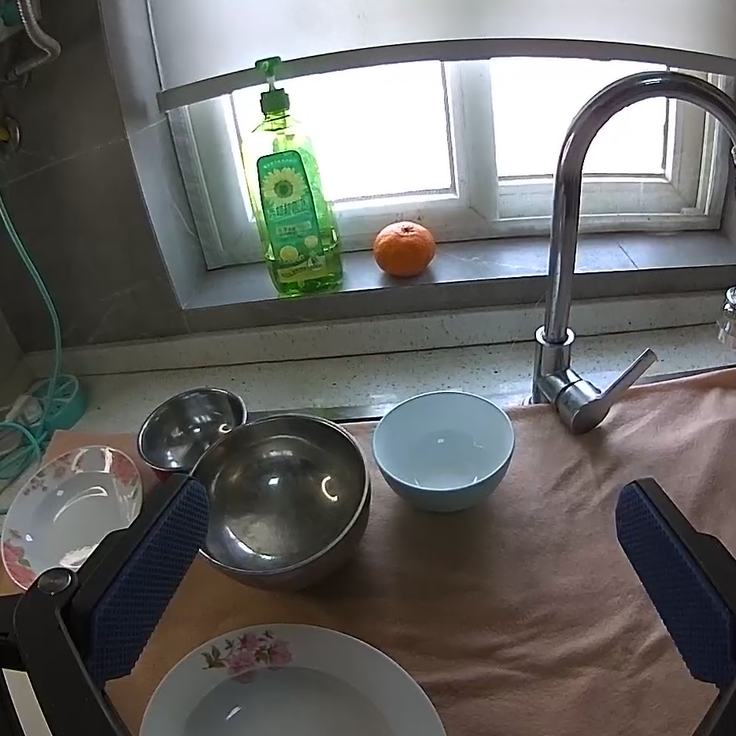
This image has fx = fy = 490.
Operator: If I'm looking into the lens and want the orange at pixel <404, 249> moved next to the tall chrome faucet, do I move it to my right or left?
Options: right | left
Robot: left
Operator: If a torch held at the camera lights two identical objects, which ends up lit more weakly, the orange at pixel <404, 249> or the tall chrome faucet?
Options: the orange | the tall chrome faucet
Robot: the orange
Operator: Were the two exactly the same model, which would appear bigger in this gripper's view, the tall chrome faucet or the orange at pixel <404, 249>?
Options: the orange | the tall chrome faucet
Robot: the tall chrome faucet
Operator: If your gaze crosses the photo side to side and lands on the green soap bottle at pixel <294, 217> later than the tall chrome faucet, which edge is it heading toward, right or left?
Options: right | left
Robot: left
